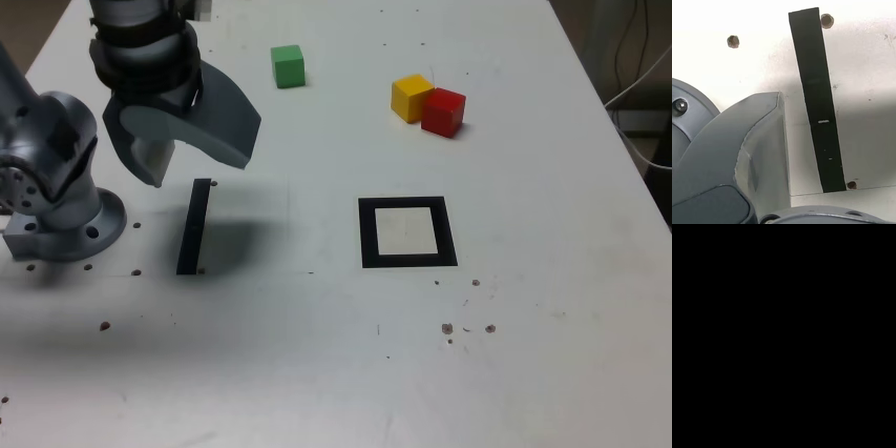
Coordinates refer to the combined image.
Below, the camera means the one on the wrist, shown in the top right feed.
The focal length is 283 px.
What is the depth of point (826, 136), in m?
0.220
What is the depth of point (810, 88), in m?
0.204
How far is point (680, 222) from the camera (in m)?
0.067
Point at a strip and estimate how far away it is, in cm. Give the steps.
Pixel: (819, 103)
Edges: (805, 102), (832, 98)
Size in the image = √((832 - 805)² + (102 - 98)²) = 27 px
Physical size ≈ 1.9 cm
Distance from the camera = focal length × physical size / size in the image = 283 × 1.9 / 27 = 19.9 cm
